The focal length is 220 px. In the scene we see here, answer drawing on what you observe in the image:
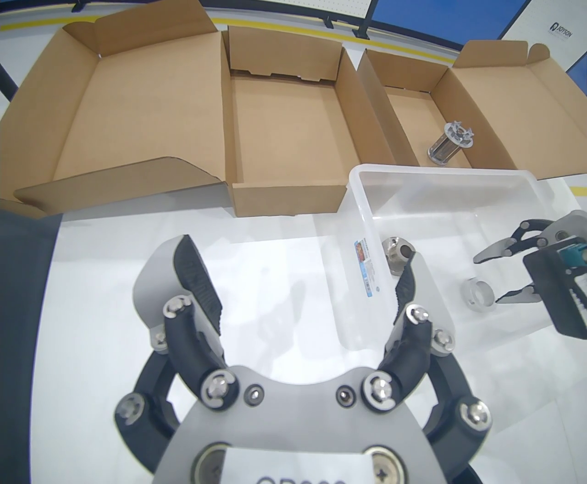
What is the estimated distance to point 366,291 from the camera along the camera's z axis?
23.0 centimetres

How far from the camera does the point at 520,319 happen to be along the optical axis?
0.306m

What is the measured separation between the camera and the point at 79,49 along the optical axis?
11.48 inches

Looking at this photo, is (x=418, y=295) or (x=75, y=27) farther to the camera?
(x=75, y=27)

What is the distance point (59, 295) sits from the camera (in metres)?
0.223

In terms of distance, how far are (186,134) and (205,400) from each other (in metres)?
0.277

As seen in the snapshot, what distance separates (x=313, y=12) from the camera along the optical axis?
4.493 feet

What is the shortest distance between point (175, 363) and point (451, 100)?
2.073ft

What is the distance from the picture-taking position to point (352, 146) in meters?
0.370

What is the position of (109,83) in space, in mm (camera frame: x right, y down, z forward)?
(-258, -232, 294)

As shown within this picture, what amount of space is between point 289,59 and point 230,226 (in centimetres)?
33.2

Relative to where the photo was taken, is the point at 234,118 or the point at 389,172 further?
the point at 234,118

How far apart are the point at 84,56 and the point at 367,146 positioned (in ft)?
1.497

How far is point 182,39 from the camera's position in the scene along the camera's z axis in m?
0.322

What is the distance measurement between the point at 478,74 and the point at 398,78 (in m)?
0.171

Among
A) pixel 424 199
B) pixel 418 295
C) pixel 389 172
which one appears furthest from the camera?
pixel 424 199

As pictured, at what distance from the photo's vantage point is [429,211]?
345 millimetres

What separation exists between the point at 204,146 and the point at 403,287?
0.805 ft

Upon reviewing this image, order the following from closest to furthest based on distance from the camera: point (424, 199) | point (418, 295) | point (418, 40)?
point (418, 295) → point (424, 199) → point (418, 40)

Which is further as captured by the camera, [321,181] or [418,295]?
[321,181]

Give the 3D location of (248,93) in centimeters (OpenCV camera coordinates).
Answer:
(-6.9, -26.3, 37.5)

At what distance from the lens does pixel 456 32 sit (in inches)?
46.38

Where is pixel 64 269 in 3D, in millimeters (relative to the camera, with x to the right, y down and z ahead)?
(-253, 28, 233)
